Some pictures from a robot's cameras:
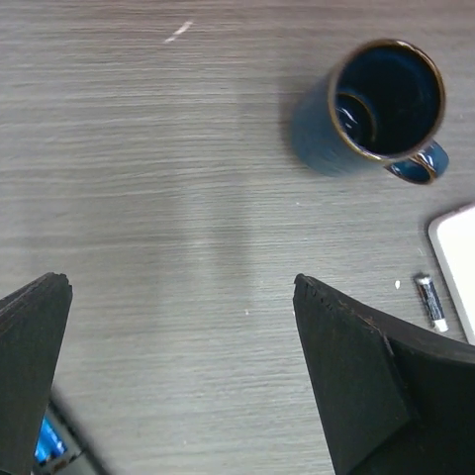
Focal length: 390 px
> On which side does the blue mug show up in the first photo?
right
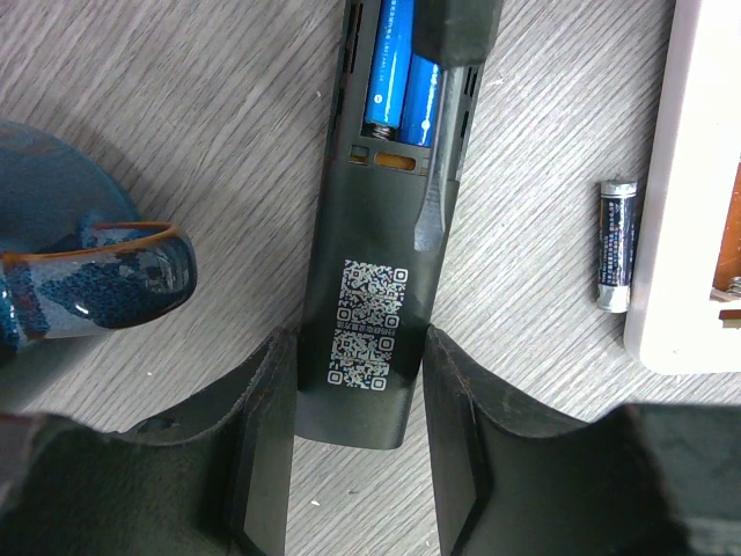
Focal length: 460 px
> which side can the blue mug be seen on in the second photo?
left
